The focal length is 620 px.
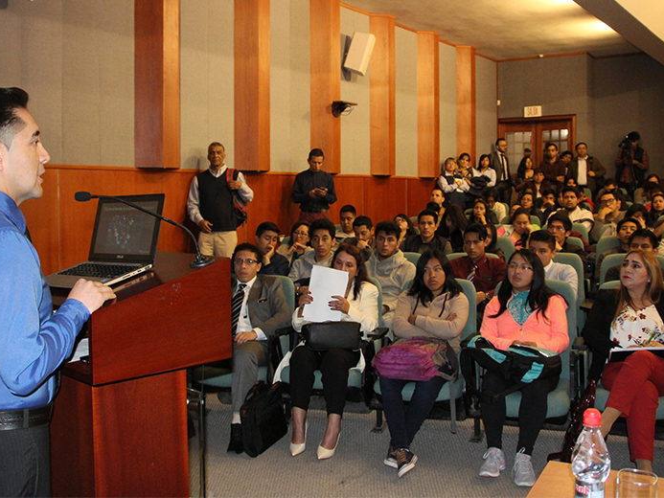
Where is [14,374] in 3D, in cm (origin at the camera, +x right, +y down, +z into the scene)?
(-64, 25, 124)

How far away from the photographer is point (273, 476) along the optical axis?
9.97ft

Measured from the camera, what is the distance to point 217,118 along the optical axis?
6.74m

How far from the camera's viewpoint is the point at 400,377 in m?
3.20

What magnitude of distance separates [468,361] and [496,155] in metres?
8.80

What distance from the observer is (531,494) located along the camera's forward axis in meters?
1.76

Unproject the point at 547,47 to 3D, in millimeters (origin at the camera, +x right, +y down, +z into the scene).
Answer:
(4016, -3764, 11773)

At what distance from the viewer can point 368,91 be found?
9.21 meters

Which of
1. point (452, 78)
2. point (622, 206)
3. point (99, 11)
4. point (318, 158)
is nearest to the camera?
point (99, 11)

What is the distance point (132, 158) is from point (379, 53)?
15.8 feet

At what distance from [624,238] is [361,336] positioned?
2901 millimetres

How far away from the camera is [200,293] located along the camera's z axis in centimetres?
158

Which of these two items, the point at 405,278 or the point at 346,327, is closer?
the point at 346,327

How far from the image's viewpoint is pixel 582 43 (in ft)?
37.8

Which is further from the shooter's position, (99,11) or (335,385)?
(99,11)

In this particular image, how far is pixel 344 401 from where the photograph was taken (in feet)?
10.9

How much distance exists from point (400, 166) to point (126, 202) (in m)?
8.60

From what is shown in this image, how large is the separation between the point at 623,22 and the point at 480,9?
231cm

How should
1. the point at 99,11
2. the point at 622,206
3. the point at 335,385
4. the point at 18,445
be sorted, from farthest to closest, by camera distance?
1. the point at 622,206
2. the point at 99,11
3. the point at 335,385
4. the point at 18,445

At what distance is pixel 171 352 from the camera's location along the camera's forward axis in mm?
1525

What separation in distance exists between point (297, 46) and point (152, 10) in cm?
241

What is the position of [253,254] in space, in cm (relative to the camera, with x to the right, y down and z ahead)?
(-50, 3, 390)

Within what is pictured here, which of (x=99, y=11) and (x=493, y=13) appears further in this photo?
(x=493, y=13)
